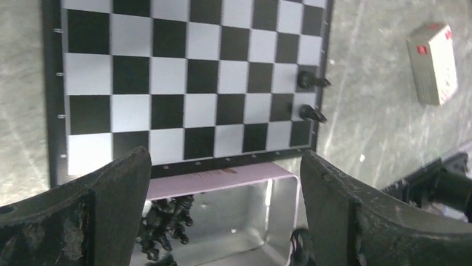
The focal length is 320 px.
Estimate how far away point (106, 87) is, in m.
0.249
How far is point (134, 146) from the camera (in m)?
0.271
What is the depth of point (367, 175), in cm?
47.6
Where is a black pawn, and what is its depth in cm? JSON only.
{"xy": [309, 114], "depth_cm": 35.3}
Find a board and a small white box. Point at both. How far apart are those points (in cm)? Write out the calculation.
Board: at (187, 17), depth ≈ 27.1 cm
Small white box: at (430, 39), depth ≈ 43.8 cm
Offset in the image plane ≈ 31.4 cm
Depth offset = 43.8 - 27.1 = 16.7 cm
Straight-line distance = sqrt(offset in the image plane^2 + depth offset^2) = sqrt(31.4^2 + 16.7^2) = 35.6 cm
